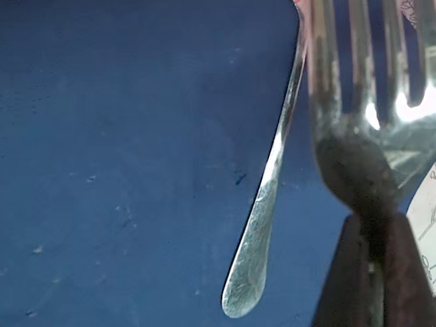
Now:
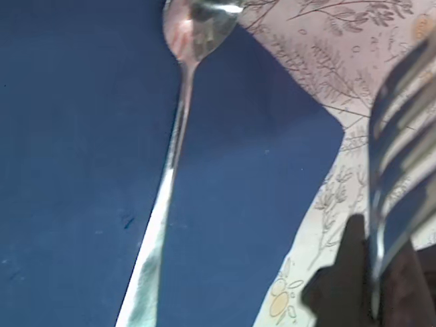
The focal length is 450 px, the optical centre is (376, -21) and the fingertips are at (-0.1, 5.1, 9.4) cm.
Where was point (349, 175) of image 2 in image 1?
out of view
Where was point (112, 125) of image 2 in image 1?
[224, 74]
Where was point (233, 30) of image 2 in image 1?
out of view
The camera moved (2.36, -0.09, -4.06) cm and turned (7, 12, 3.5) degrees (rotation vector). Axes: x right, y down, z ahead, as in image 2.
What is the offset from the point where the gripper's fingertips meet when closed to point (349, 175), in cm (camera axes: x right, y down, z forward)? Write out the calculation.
In image 1: out of view, so can't triangulate
Depth by eye ≈ 29.3 cm
Right of the camera ≈ -1.8 cm
Down from the camera ≈ 11.9 cm
From the fingertips = (right, down, depth) − fingertips = (-1.8, 11.9, 29.3) − (-0.1, 5.1, 9.4) = (-1.7, 6.8, 19.9) cm
Between the fingers? no
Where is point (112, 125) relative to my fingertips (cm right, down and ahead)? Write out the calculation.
In image 1: (224, 74)
Lens distortion: small, but non-square pixels can throw off triangulation
Depth by eye ≈ 17.9 cm
Right of the camera ≈ -10.5 cm
Down from the camera ≈ 5.4 cm
From the fingertips = (right, down, depth) − fingertips = (-10.5, 5.4, 17.9) − (-0.1, 5.1, 9.4) = (-10.4, 0.3, 8.5) cm
Between the fingers? no
